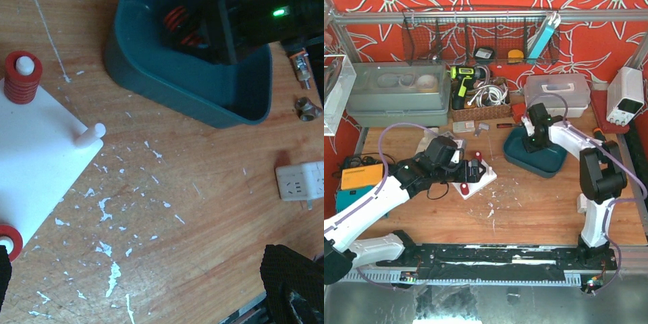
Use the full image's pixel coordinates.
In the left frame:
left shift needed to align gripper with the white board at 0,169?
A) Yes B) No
A
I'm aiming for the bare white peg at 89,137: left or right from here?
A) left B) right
A
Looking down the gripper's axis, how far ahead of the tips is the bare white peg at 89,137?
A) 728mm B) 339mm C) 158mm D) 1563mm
C
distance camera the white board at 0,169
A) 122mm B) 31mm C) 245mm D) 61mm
C
